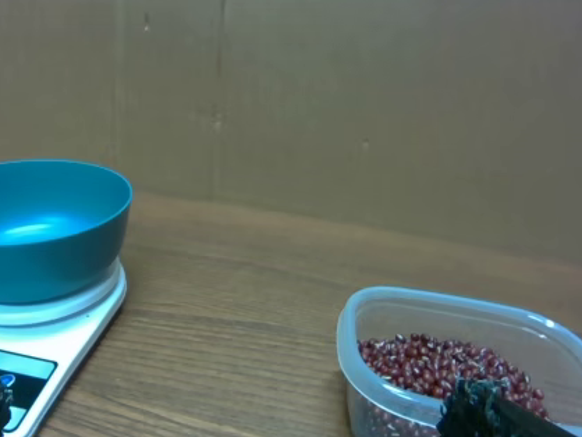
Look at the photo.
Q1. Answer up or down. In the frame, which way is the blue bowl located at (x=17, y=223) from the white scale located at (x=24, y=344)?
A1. Up.

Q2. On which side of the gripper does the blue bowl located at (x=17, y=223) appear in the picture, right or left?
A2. Left.

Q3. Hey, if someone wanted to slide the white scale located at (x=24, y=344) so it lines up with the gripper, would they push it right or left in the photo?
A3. Right.

